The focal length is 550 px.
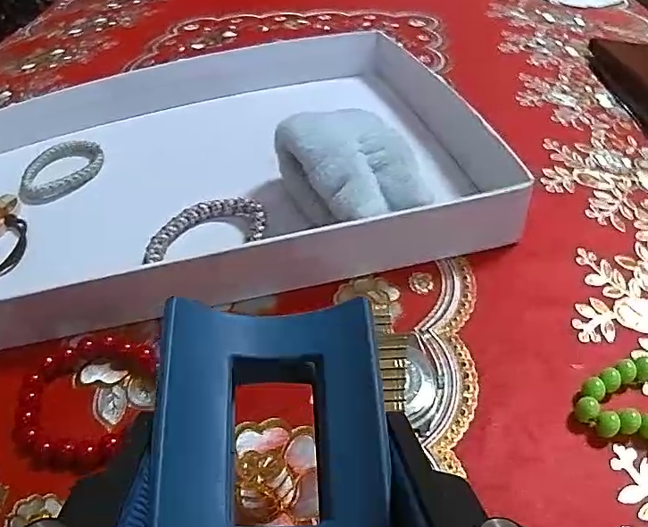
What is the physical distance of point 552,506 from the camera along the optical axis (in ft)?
0.520

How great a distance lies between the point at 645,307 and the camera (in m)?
0.219

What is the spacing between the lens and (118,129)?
35.7 cm

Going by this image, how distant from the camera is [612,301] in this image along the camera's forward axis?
0.223 meters

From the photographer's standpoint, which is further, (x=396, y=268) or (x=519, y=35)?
(x=519, y=35)

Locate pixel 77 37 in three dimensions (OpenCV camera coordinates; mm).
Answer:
(-280, -269, 557)

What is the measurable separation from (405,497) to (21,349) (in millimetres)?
194

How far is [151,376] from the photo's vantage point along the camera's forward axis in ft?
0.674

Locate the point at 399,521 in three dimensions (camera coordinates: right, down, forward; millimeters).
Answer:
(15, 47, 93)

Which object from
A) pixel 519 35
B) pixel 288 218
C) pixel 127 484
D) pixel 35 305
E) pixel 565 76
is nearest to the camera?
pixel 127 484

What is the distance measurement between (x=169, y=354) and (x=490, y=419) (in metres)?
0.123

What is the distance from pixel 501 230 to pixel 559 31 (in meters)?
0.360

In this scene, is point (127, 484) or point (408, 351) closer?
point (127, 484)

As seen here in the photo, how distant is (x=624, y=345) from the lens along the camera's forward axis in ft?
0.674

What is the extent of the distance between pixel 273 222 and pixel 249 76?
0.161 meters

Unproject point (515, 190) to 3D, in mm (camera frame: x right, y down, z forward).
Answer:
(83, -31, 226)

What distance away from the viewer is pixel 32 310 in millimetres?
202

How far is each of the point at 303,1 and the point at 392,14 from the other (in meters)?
0.113

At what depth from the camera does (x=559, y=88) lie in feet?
1.247

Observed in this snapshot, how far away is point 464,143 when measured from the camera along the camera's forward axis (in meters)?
0.290

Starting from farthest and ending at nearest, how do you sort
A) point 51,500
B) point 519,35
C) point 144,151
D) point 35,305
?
point 519,35
point 144,151
point 35,305
point 51,500

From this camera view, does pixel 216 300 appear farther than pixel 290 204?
No

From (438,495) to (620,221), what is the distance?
0.231 meters
